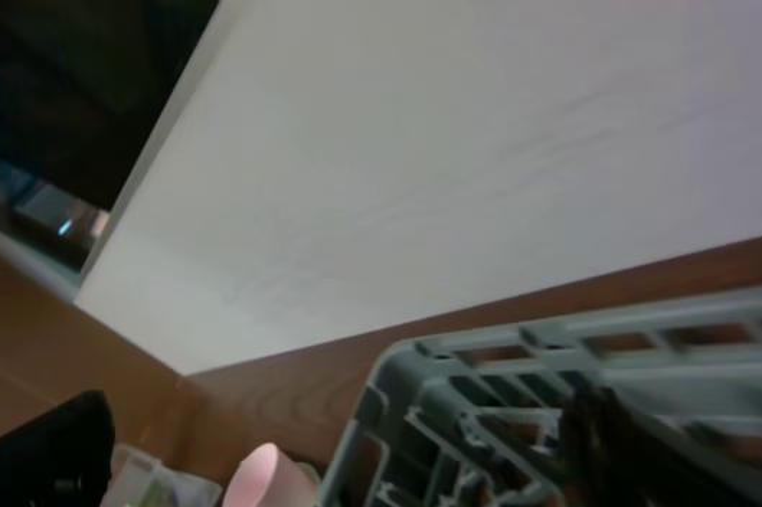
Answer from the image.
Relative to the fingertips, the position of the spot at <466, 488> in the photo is lower.
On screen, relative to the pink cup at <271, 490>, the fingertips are higher.
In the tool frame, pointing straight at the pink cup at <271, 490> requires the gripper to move down.
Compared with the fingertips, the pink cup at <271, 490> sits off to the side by 53 mm to the left.
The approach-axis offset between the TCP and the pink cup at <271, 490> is 215 mm.
